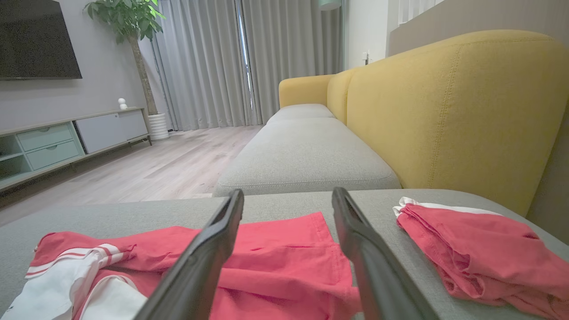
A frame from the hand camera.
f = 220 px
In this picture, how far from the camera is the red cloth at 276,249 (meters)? 0.24 meters.
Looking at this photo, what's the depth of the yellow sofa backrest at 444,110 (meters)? 0.48 meters.
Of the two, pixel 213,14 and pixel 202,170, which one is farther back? Pixel 213,14.
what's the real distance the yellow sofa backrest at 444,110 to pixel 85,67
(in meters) 3.30 meters.
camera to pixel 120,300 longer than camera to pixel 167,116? No.
